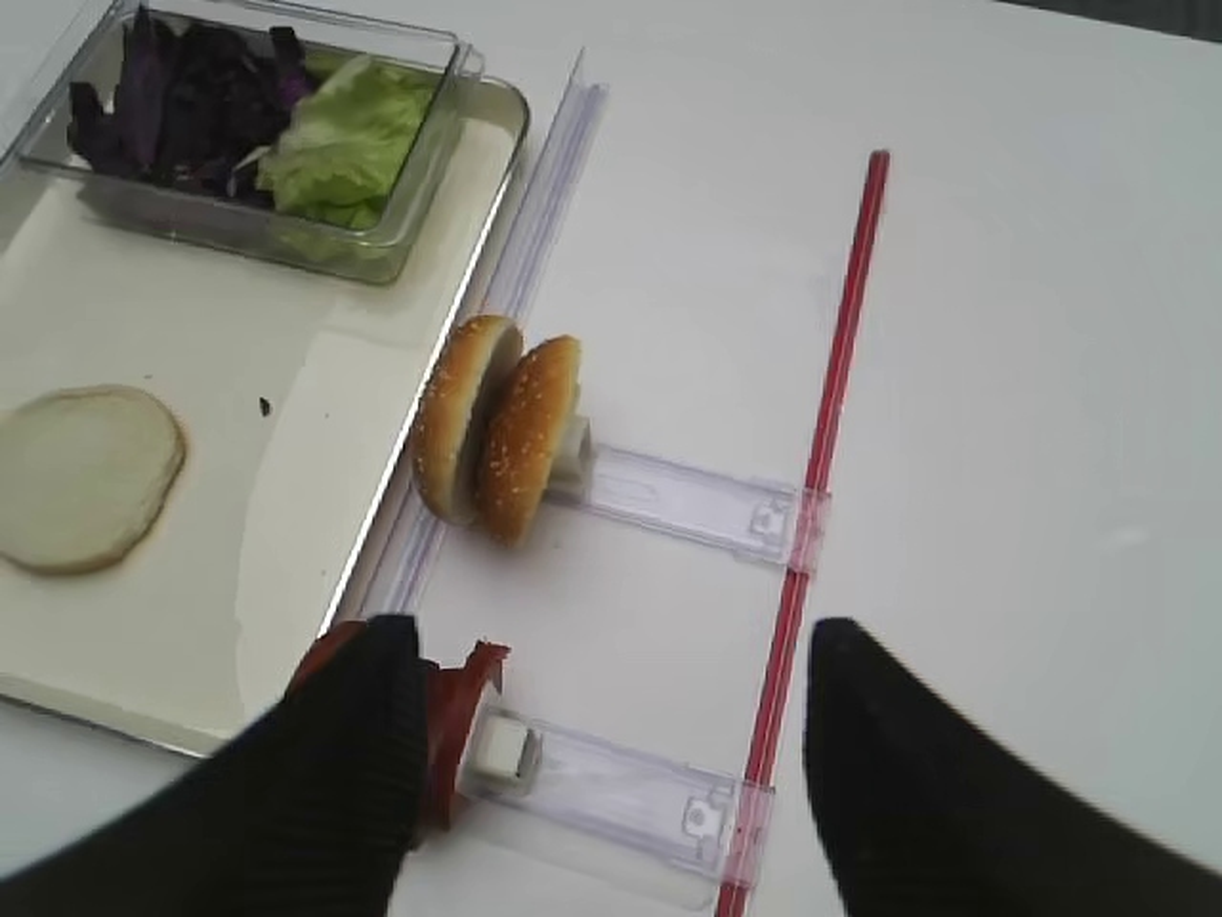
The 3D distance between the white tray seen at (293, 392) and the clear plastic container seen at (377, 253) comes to 7.8 cm.
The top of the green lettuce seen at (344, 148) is 4.1 cm above the tabletop.
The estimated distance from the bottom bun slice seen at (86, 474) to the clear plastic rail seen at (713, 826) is 30.9 cm.
